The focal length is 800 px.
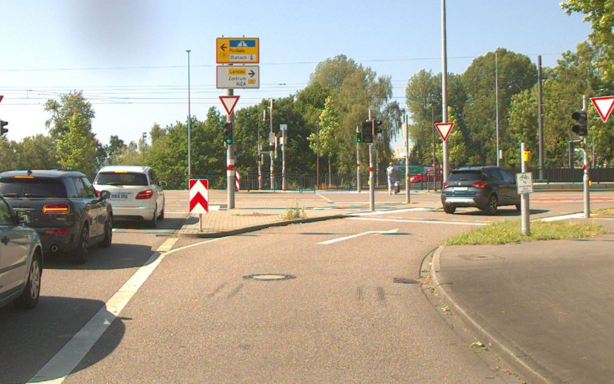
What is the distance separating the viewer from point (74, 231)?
40.6 ft

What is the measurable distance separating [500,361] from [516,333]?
2.18 feet

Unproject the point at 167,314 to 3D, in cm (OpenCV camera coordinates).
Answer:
(-151, 126, 864)

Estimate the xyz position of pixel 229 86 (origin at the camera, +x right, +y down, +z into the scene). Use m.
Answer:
(-2.93, -3.84, 30.27)

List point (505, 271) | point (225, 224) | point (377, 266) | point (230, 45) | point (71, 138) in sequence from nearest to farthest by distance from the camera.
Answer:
point (505, 271), point (377, 266), point (225, 224), point (230, 45), point (71, 138)

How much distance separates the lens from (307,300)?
31.3 ft

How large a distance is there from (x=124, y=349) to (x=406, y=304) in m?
3.65

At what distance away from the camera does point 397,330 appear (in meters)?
7.73

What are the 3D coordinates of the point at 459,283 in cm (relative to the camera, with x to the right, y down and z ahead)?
(188, 108, 1006)

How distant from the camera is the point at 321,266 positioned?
1282 cm

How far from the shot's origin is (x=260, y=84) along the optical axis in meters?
32.8

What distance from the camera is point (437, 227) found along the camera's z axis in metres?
21.3

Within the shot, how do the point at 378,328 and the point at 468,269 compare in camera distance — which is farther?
the point at 468,269

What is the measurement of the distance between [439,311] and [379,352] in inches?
83.0

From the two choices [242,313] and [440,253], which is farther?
[440,253]

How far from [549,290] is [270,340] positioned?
3.62m

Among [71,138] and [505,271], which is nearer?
[505,271]

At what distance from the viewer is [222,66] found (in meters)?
32.4

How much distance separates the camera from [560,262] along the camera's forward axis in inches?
465

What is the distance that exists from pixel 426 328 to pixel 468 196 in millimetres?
18747

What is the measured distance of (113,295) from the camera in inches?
382

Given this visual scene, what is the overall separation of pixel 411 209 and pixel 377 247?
13.8 metres

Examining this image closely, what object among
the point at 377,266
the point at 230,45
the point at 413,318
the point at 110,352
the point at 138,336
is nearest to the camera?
the point at 110,352
